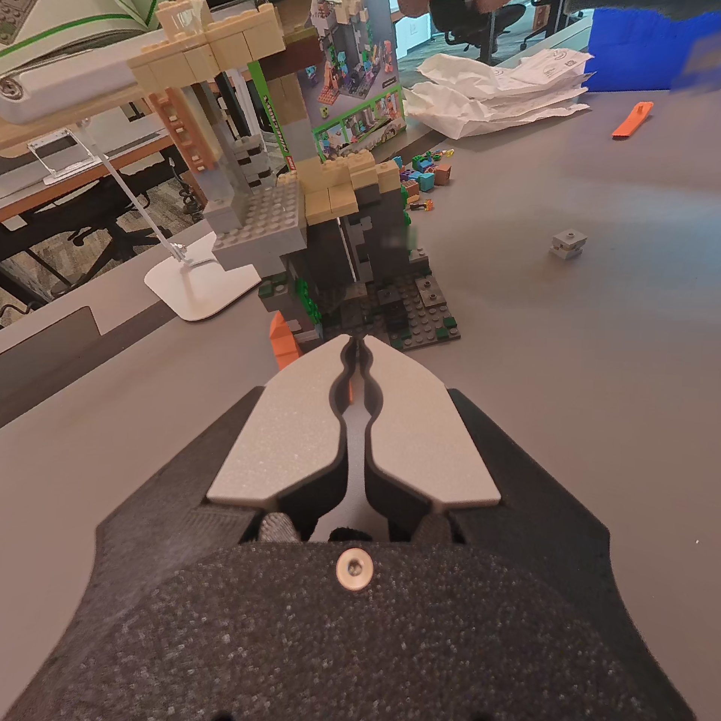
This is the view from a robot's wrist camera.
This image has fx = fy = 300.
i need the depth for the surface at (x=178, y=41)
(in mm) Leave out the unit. 125
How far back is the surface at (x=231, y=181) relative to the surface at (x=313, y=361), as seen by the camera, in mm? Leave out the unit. 60
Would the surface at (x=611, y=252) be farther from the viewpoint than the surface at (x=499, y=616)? yep
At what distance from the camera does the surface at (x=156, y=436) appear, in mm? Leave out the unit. 213
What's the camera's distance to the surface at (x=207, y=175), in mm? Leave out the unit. 159
